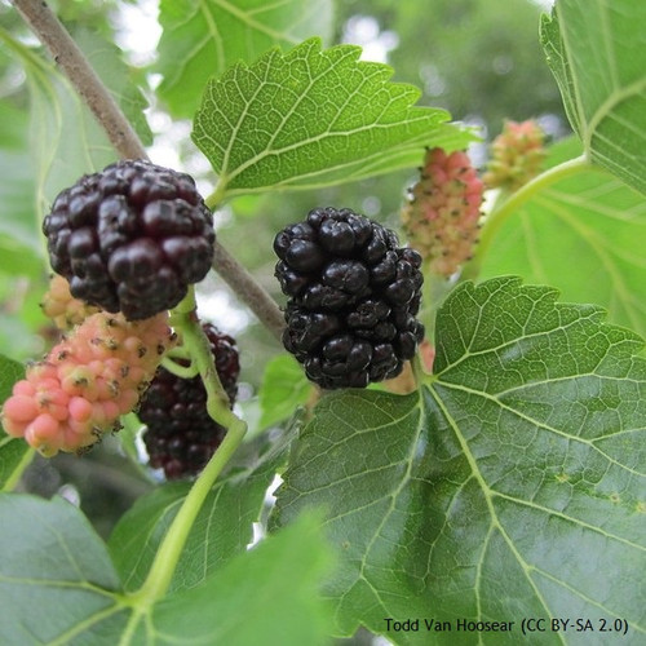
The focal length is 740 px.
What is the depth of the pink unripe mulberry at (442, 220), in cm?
12.2
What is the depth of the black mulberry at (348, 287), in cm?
9.3
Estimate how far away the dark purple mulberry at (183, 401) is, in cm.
11.5
